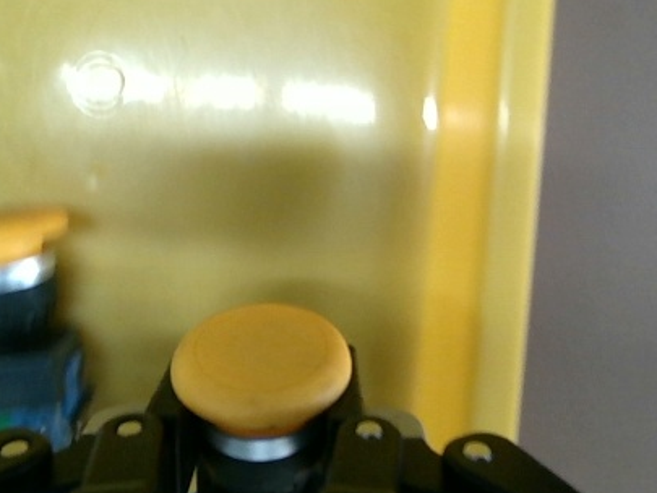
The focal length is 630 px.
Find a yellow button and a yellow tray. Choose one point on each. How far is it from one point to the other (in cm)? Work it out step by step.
Yellow button: pixel (258, 368), depth ~ 12.9 cm
Yellow tray: pixel (218, 8), depth ~ 19.9 cm
Difference across the image ~ 9.2 cm
Depth difference = 19.9 - 12.9 = 7.0 cm
Straight-line distance = sqrt(difference across the image**2 + depth difference**2) = sqrt(9.2**2 + 7.0**2) = 11.6 cm
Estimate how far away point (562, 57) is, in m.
0.21
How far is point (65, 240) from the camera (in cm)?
19.8
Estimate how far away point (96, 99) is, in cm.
19.7
